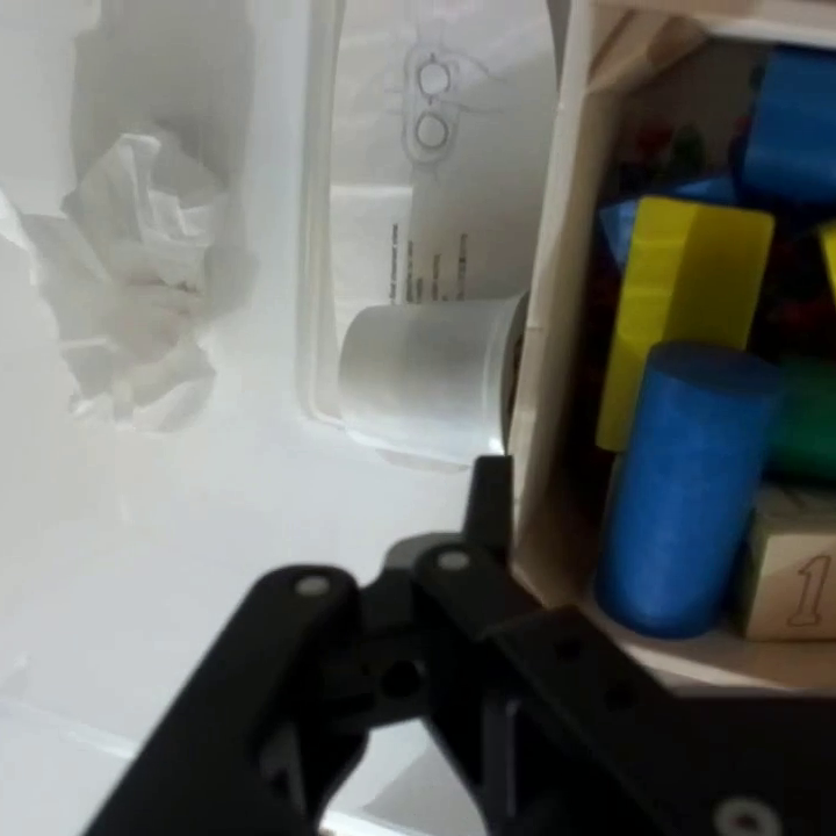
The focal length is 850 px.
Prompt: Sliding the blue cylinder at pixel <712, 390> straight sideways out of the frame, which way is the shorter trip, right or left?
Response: right

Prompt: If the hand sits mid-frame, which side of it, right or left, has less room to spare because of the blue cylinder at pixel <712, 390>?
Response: right

